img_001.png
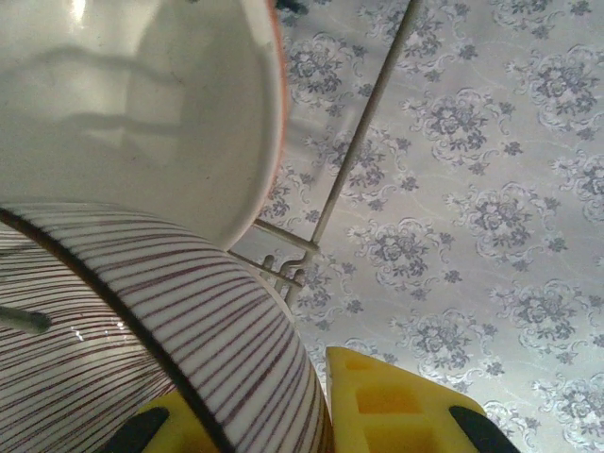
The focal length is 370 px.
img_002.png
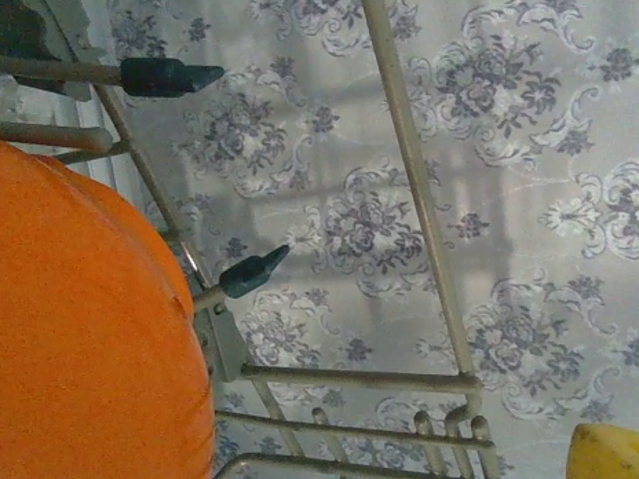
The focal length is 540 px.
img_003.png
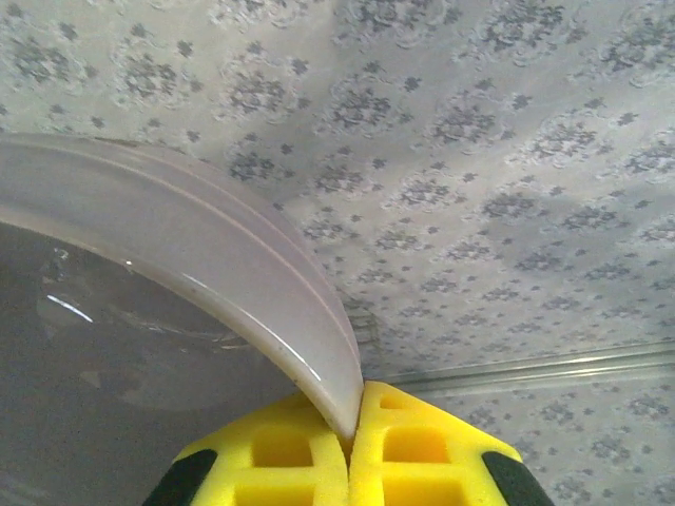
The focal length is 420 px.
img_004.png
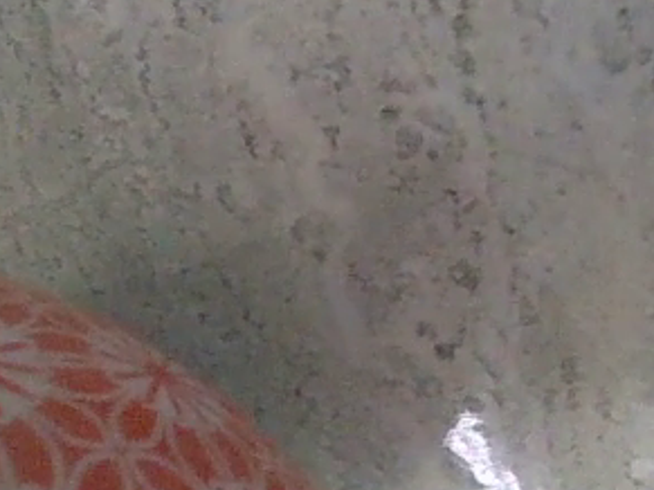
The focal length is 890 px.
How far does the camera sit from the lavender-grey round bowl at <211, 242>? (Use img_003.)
About 68 millimeters
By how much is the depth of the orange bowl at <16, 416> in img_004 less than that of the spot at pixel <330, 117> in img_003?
288 millimeters
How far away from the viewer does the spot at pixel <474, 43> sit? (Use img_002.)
About 222 millimeters
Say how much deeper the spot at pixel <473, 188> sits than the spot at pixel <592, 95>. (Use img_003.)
About 94 millimeters
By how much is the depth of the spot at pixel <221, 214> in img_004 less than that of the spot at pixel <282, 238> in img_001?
229 millimeters
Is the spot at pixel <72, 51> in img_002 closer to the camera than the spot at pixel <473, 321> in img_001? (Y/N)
Y
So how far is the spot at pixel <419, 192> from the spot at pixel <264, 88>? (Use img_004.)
About 19 millimeters
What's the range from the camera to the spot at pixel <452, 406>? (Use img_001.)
About 62 millimeters
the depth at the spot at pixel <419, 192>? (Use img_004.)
About 92 millimeters
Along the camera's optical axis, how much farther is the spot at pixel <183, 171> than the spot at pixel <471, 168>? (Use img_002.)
About 74 millimeters
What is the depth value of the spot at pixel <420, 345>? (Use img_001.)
About 318 millimeters
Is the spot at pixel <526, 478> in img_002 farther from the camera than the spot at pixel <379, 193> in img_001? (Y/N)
N
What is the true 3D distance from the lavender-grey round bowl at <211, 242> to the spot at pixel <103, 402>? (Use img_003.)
About 96 millimeters
